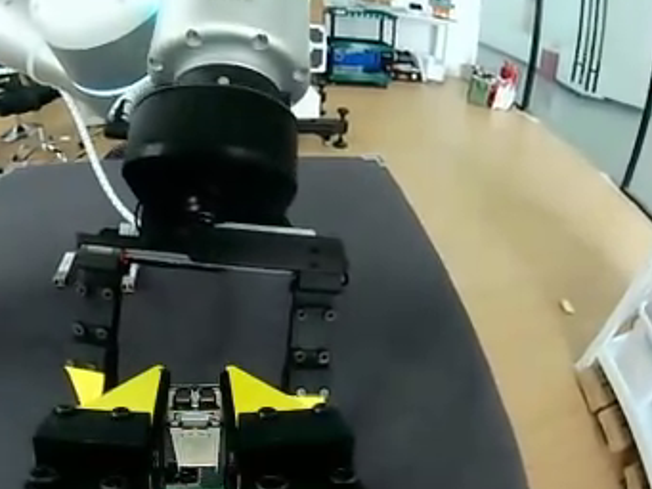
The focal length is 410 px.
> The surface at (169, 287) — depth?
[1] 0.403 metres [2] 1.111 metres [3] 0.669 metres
[1]
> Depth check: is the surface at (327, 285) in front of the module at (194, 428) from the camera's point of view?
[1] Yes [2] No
[2]
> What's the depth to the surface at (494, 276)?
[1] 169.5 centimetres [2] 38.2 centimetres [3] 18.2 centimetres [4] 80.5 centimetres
[1]
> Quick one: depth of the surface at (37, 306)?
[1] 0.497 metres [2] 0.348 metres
[2]
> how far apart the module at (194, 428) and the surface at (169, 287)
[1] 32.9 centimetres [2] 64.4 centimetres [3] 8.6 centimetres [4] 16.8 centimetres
[1]
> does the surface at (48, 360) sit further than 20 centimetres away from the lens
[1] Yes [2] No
[1]
